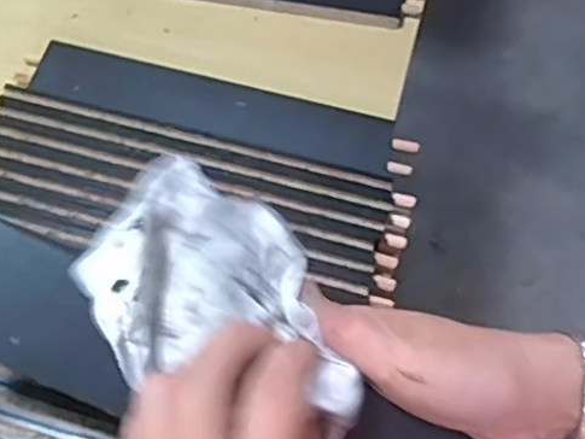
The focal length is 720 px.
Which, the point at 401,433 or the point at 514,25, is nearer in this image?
the point at 401,433

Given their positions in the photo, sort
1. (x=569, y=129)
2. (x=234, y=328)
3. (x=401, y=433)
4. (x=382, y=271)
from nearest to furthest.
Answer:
(x=234, y=328), (x=401, y=433), (x=382, y=271), (x=569, y=129)

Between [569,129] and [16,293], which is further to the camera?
[569,129]

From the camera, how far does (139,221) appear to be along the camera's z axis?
0.943 feet

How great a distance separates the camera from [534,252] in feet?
4.92

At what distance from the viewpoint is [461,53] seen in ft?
5.42

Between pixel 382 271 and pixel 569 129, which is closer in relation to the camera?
pixel 382 271

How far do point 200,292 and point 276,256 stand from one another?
0.115 feet

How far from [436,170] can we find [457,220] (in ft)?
0.38

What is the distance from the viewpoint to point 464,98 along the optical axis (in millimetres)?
1597

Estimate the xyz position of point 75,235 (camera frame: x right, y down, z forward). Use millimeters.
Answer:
(-143, 11, 465)

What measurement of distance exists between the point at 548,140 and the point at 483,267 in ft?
1.00

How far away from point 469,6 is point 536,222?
0.54m

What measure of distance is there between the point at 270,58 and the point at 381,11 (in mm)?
103

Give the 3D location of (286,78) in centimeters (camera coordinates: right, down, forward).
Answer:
(-0.6, -12.0, 60.7)

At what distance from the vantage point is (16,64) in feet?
1.88

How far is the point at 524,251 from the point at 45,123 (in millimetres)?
1206

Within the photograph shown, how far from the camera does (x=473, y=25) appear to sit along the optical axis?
5.487ft

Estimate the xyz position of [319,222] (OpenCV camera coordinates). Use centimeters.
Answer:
(1.7, 0.2, 48.1)

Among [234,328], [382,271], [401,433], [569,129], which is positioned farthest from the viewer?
[569,129]

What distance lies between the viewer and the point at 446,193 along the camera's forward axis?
1.53 meters

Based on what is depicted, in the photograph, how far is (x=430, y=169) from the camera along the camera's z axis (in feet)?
5.05

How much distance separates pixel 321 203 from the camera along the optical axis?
1.594 feet
